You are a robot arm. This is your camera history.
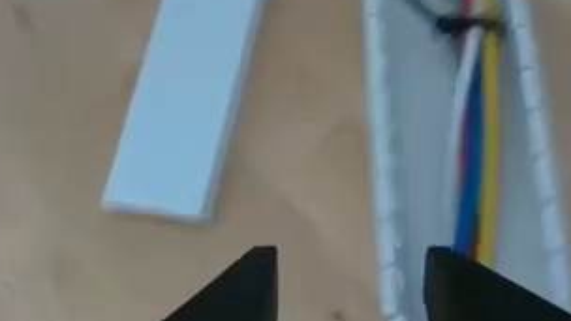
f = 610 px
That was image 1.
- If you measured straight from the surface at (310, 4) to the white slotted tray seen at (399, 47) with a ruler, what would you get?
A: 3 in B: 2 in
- B
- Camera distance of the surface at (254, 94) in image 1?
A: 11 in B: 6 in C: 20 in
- A
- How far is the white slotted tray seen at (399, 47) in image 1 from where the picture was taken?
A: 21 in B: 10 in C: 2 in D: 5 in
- B
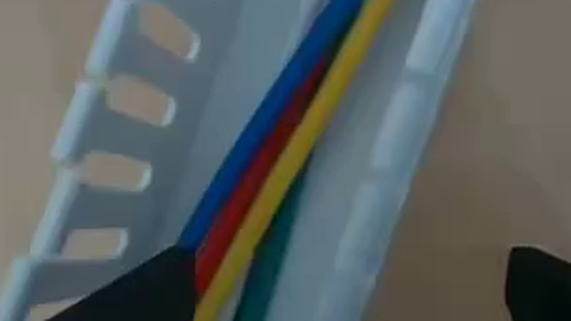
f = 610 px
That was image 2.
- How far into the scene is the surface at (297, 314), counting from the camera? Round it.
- 5 in
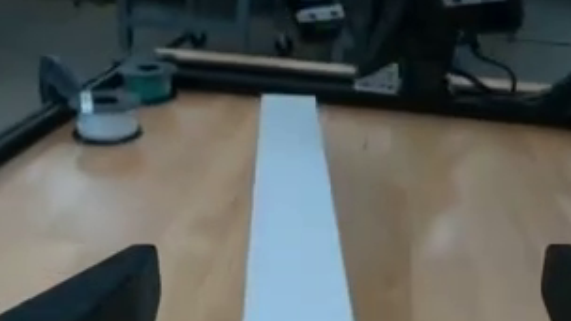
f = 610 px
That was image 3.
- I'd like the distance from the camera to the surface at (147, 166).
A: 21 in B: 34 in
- A
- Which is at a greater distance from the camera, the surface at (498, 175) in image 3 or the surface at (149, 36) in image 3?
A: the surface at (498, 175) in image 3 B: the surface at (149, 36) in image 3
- B
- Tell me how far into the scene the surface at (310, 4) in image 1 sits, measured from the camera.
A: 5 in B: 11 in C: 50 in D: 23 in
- B
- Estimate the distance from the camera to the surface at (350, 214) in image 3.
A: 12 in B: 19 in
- B
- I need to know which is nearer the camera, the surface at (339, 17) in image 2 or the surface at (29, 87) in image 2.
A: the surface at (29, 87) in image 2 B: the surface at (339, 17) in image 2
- B
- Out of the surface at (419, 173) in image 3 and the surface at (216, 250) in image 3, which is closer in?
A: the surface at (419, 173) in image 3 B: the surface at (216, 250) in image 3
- B
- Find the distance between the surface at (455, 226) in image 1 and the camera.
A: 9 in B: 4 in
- A
